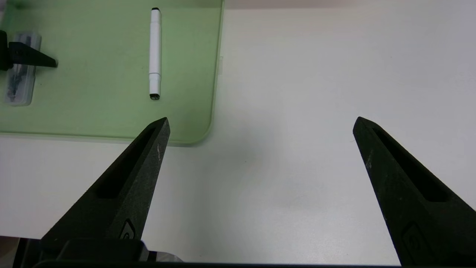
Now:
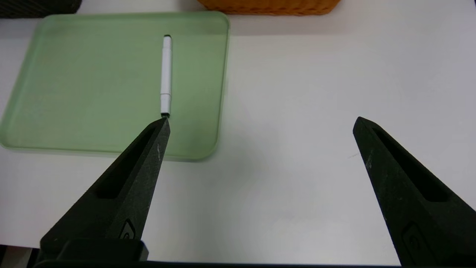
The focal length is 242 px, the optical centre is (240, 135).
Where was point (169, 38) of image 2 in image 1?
[157, 11]
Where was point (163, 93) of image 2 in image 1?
[151, 72]
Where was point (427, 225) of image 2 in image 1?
on the gripper
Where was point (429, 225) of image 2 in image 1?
on the gripper
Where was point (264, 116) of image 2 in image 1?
[261, 97]
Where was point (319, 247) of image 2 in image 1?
[318, 235]
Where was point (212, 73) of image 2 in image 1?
[205, 51]
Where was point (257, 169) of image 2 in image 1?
[254, 154]
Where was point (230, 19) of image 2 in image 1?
out of view
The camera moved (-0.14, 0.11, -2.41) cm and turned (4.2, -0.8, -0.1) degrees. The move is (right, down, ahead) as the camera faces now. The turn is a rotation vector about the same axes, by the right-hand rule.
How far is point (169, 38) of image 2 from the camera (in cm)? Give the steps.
Match in image 1: (157, 11)
Lens distortion: small
With the camera's turn undone = (157, 11) rotated by (-4.2, 0.8, 0.1) degrees = (164, 33)
Shift in x = 164 − 169 = -5 px, too small to triangulate
Depth ≈ 41.9 cm
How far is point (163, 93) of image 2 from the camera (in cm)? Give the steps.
Match in image 1: (151, 72)
Lens distortion: small
With the camera's turn undone = (151, 72) rotated by (-4.2, 0.8, 0.1) degrees = (156, 91)
Shift in x = 156 − 163 = -7 px, too small to triangulate
Depth ≈ 38.5 cm
